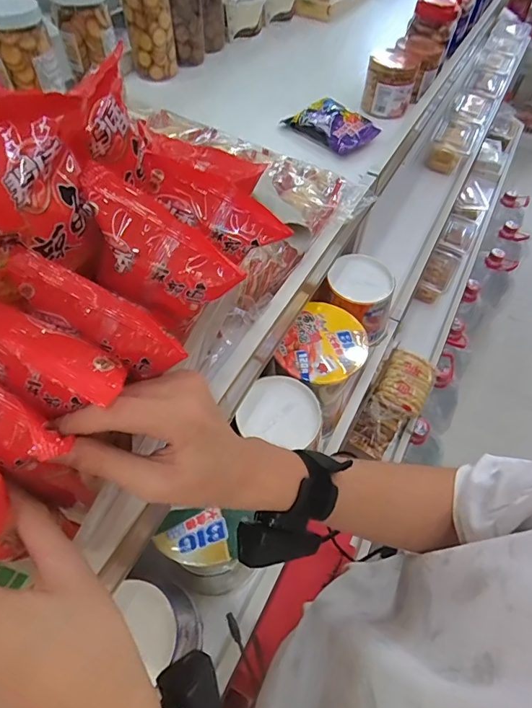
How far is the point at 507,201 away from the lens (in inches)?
74.37

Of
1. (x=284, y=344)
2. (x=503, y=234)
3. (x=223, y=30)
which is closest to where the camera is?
(x=284, y=344)

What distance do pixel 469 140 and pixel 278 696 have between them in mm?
1381

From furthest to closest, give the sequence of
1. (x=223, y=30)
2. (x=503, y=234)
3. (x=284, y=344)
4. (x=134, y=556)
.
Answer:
(x=503, y=234)
(x=223, y=30)
(x=284, y=344)
(x=134, y=556)

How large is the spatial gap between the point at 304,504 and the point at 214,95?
114.3 centimetres

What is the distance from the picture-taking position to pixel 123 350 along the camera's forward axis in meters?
0.263

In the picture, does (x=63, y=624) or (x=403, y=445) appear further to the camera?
(x=403, y=445)

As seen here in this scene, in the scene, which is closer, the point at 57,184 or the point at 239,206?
the point at 57,184

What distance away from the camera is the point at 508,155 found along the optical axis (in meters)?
1.875

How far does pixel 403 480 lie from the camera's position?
1.231 feet

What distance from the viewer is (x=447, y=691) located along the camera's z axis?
234 millimetres

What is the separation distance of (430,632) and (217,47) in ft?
4.253

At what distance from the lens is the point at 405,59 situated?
0.801 meters

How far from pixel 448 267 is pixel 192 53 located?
1.046 meters

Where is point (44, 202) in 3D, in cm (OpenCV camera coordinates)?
(-11.9, -8.2, 22.9)

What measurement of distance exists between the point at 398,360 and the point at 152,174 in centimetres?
103.4

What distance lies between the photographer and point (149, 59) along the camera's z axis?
920 millimetres

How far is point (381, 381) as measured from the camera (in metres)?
1.178

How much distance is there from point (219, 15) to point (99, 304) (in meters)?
1.148

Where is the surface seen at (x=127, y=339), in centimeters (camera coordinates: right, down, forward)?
(-8.3, -0.9, 25.9)

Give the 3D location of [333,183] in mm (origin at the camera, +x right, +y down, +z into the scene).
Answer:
(103, -257, 627)

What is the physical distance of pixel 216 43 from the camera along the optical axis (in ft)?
3.542

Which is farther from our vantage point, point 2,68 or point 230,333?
point 2,68
